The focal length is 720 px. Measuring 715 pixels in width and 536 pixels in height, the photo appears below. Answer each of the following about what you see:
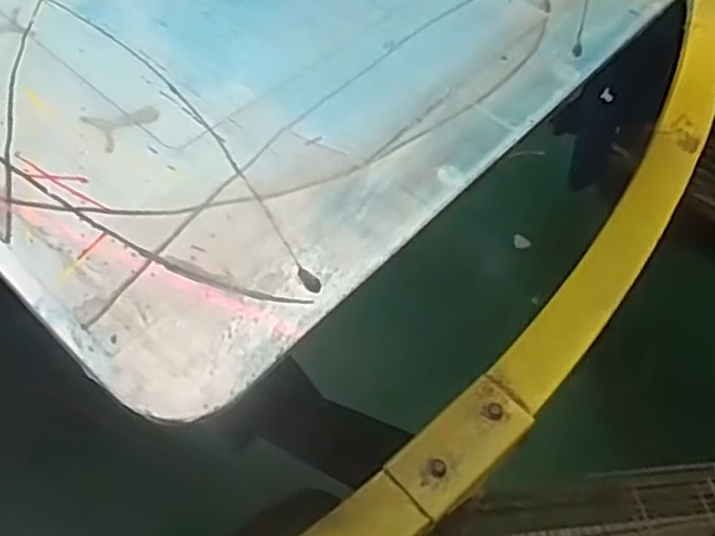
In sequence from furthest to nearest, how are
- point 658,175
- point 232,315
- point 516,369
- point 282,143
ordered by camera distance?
1. point 658,175
2. point 516,369
3. point 282,143
4. point 232,315

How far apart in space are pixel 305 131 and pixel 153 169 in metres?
0.098

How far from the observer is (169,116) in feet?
1.411

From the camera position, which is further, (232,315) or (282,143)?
(282,143)

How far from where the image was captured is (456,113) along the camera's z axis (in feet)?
1.539

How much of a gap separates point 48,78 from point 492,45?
1.001 ft

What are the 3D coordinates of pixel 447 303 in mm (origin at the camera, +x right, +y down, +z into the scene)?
(172, 64, 1523)

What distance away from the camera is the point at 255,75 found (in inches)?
18.20

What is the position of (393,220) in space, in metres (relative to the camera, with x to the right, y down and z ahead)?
(0.018, -0.028, 0.410)

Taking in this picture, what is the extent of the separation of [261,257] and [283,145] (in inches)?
3.37

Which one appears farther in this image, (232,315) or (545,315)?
(545,315)

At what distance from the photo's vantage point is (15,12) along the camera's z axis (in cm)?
46.2

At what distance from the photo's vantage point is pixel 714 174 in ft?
4.807

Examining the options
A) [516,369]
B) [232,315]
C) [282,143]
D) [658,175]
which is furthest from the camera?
[658,175]

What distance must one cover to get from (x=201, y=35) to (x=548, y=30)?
0.252 m

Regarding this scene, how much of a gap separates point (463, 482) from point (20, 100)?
36.7 cm

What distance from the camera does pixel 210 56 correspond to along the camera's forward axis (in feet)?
1.533

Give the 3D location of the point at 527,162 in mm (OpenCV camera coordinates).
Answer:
(330, -218, 1501)

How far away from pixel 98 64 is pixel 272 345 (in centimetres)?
23.2

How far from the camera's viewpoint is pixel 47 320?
13.43 inches

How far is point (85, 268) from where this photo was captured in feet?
1.181

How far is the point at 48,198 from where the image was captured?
0.379 metres
